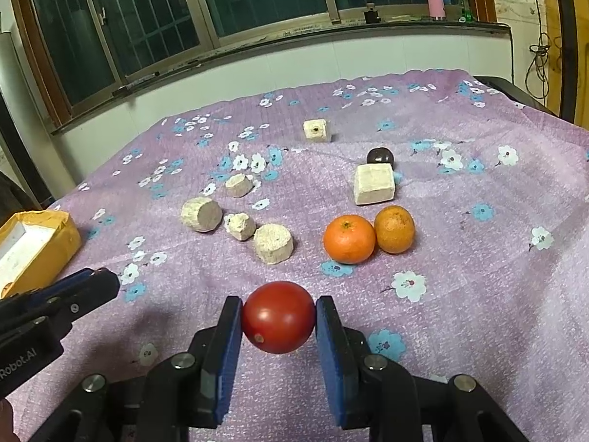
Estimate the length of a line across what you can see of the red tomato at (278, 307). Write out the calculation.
True span ≈ 2.9 cm
Endpoints: (278, 281), (278, 353)
Span in pixels = 353 − 281 = 72 px
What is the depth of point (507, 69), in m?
0.874
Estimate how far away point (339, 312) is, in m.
0.175
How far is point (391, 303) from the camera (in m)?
0.168
